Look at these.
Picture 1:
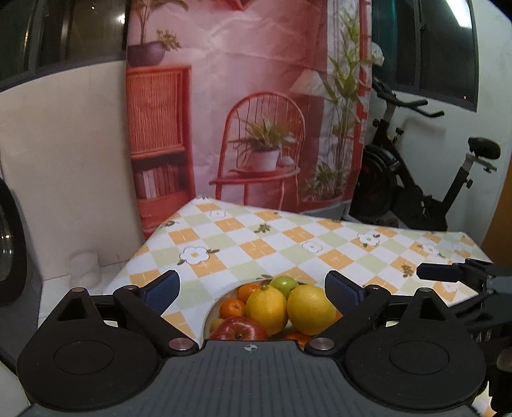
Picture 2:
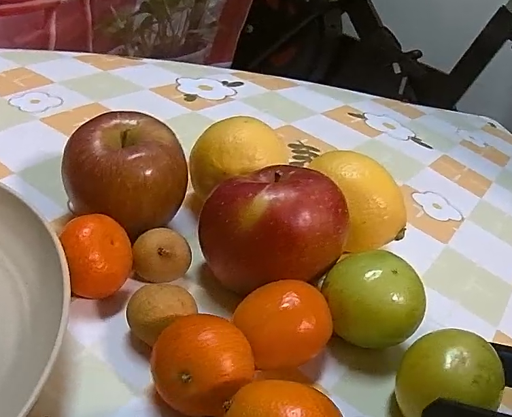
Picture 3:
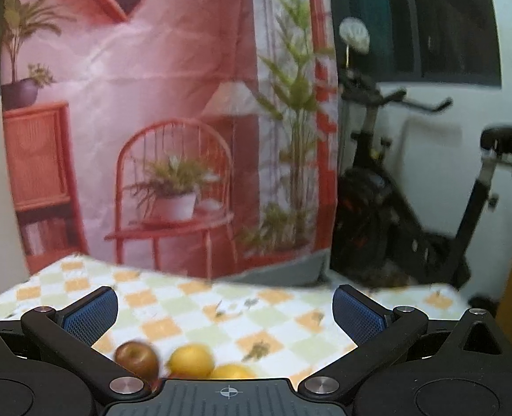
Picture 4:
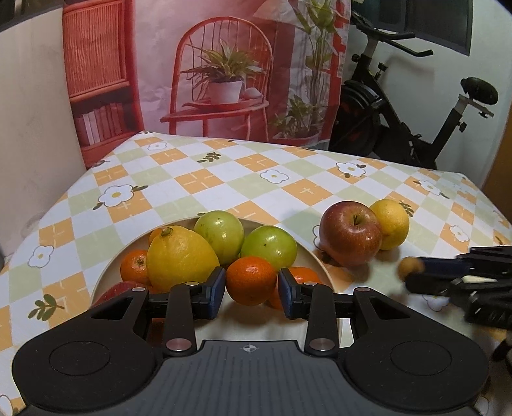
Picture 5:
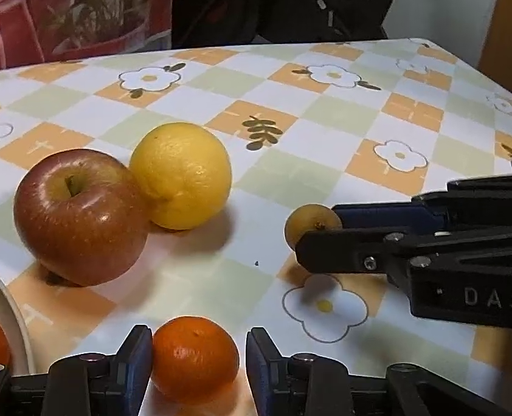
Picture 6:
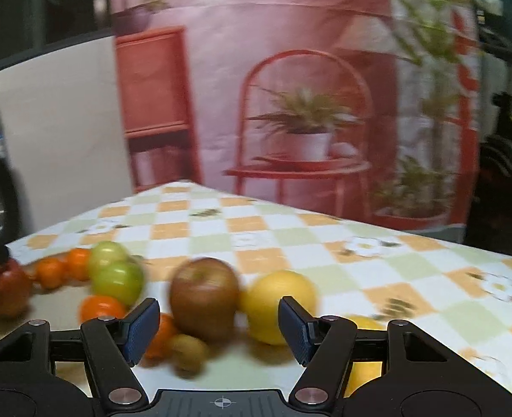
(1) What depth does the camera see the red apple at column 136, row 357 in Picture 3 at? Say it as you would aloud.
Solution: thirty-five centimetres
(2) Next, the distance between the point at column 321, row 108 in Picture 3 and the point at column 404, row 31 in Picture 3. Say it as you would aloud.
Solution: seventy-nine centimetres
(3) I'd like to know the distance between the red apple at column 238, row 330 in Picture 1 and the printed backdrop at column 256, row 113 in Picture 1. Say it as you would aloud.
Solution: eighty-two centimetres
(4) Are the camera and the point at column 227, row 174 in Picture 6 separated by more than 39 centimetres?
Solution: yes
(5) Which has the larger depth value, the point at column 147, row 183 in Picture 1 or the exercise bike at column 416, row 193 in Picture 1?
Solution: the exercise bike at column 416, row 193 in Picture 1
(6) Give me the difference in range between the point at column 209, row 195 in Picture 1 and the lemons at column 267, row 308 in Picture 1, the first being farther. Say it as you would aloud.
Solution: sixty-six centimetres
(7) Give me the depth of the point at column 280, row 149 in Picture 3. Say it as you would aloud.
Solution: one hundred twenty-five centimetres
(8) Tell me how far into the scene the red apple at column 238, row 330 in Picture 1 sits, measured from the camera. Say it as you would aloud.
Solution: twenty-three centimetres
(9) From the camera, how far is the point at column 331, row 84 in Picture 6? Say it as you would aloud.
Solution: eighty-seven centimetres
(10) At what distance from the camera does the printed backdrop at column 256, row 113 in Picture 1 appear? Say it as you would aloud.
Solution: eighty-seven centimetres
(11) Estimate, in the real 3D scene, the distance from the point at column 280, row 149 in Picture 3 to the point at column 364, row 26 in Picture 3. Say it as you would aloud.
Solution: one hundred four centimetres
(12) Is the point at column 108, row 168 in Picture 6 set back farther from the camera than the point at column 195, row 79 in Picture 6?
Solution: yes
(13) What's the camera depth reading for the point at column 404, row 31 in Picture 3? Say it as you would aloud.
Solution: one hundred forty-eight centimetres
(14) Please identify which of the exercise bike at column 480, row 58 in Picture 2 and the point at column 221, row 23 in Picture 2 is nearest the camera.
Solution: the exercise bike at column 480, row 58 in Picture 2
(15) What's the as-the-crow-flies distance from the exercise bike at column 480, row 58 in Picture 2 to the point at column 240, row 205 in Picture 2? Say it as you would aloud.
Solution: one hundred eleven centimetres
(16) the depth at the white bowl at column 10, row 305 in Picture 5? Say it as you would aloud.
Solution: sixteen centimetres
